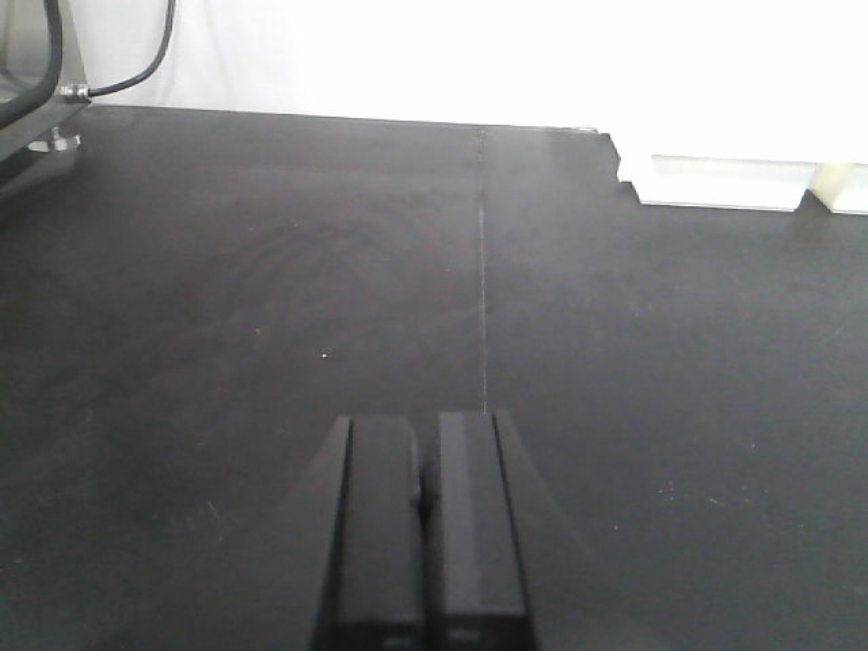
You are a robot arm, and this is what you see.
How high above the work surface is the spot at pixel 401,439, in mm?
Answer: 164
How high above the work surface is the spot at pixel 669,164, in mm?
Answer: 39
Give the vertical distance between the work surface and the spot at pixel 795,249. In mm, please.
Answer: 0
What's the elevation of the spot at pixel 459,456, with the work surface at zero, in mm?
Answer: 165
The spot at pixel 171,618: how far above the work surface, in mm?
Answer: 175
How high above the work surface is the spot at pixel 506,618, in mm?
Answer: 172
